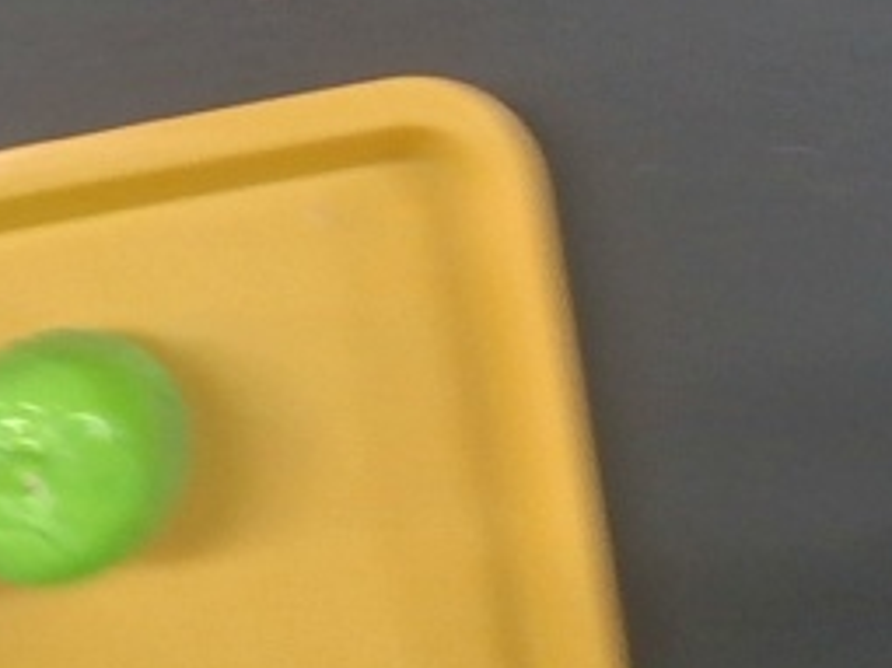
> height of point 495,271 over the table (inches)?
0.9 in
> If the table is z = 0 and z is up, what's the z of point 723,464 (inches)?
0.0 in
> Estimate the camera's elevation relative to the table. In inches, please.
16.9 in
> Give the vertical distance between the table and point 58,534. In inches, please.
3.0 in
